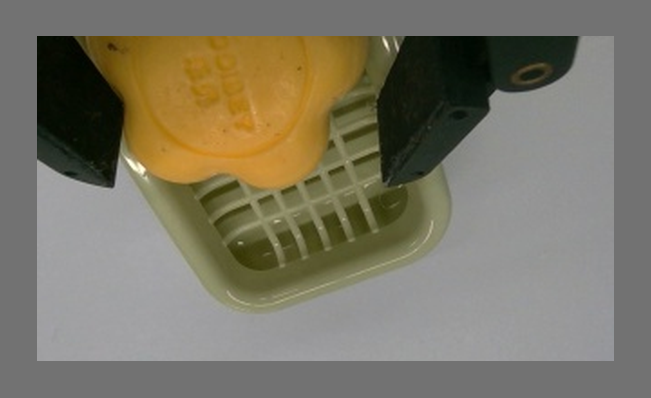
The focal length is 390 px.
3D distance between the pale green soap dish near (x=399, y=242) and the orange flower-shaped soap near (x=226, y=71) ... 8 cm
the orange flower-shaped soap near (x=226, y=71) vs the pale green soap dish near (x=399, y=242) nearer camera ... the orange flower-shaped soap
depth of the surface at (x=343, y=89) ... 9 cm
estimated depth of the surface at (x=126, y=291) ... 17 cm
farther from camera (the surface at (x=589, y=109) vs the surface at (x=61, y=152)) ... the surface at (x=589, y=109)
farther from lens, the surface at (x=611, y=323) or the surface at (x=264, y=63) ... the surface at (x=611, y=323)
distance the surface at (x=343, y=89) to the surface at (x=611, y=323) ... 18 cm
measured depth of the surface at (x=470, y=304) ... 18 cm
